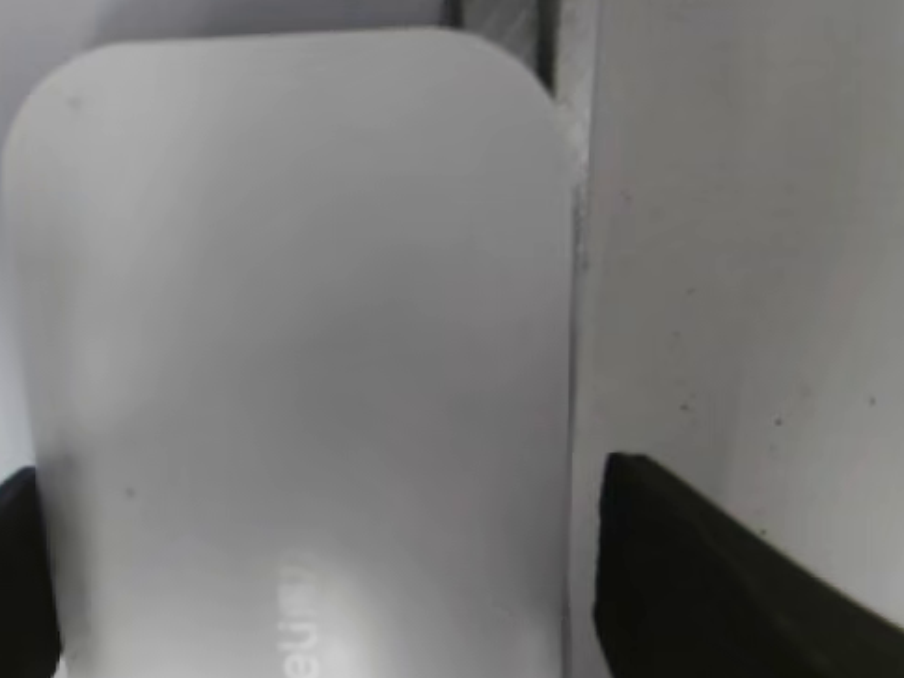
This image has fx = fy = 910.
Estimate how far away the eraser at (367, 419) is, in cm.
10.8
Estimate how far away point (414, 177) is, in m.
0.101
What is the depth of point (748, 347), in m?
0.142
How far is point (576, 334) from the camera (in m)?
0.143
